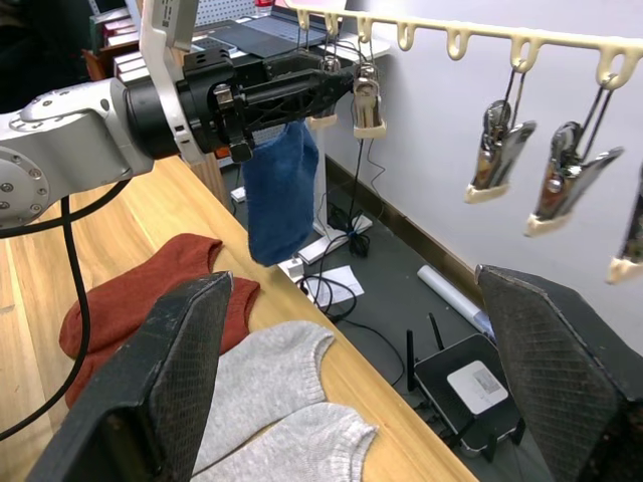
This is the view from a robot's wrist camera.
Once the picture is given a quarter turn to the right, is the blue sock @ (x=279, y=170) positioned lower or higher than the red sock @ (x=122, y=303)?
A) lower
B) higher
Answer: A
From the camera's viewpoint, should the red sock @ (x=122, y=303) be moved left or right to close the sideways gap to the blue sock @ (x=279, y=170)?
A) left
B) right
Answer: B
